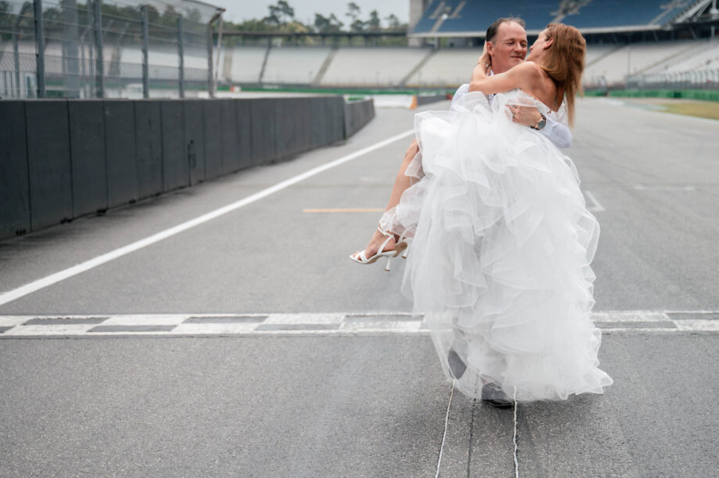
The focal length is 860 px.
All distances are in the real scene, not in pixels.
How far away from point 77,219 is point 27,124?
1371 millimetres

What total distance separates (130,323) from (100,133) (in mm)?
5453

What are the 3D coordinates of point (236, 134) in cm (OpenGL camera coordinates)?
(-222, 189, -1554)

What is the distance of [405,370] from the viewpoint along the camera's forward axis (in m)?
4.66

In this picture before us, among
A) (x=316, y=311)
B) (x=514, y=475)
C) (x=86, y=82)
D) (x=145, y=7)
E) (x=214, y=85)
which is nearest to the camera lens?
(x=514, y=475)

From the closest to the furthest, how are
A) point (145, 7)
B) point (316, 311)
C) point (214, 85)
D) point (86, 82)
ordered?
point (316, 311) → point (86, 82) → point (145, 7) → point (214, 85)

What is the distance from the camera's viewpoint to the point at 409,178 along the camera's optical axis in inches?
168

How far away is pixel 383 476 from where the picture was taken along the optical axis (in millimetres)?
3372

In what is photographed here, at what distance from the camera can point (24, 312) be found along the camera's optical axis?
5949mm

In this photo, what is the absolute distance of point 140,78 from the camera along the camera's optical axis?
13.3 metres

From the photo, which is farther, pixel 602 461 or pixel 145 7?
pixel 145 7

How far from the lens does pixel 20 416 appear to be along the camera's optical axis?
13.2ft

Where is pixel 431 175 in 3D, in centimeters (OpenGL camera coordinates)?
(34, 31, -412)

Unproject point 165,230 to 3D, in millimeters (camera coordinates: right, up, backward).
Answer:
(-2092, 94, -9274)

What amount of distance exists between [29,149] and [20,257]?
1624mm

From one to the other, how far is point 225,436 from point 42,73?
305 inches

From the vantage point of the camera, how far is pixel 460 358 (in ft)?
13.3

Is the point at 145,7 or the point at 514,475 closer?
the point at 514,475

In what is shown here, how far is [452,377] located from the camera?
4.13 metres

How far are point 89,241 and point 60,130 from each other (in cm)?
170

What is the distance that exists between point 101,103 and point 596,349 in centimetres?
802

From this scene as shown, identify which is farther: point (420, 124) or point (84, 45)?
point (84, 45)

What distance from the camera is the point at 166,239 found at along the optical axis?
8.77m
